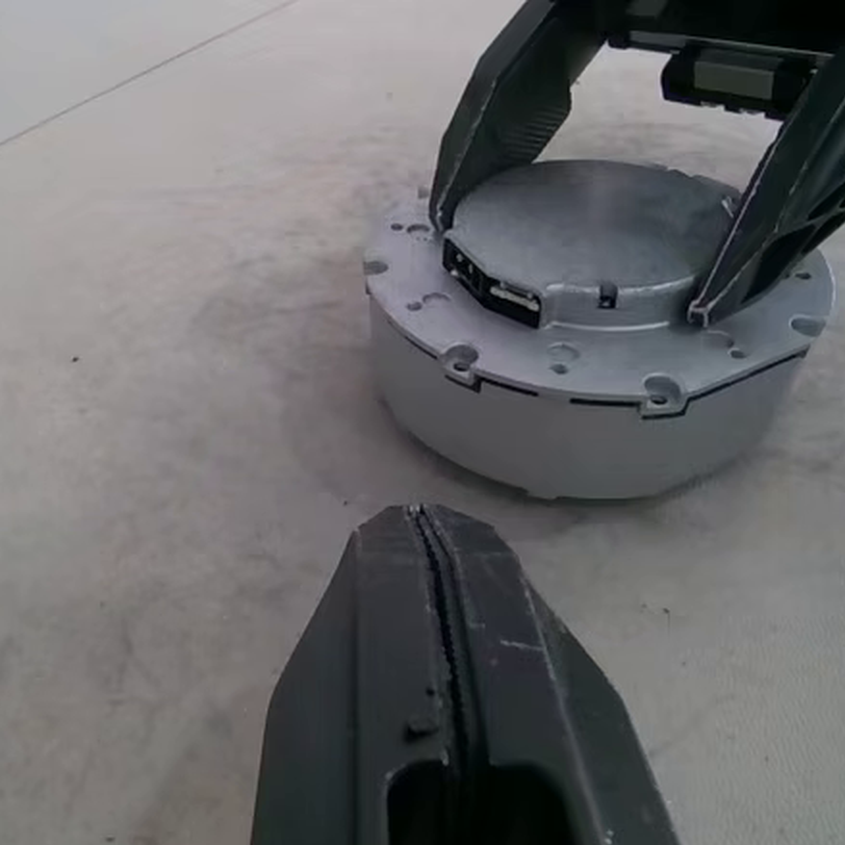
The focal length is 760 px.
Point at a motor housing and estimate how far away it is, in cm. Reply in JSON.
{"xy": [588, 395], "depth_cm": 12.3}
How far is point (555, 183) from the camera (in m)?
0.166
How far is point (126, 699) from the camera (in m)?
0.118
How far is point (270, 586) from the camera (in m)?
0.132
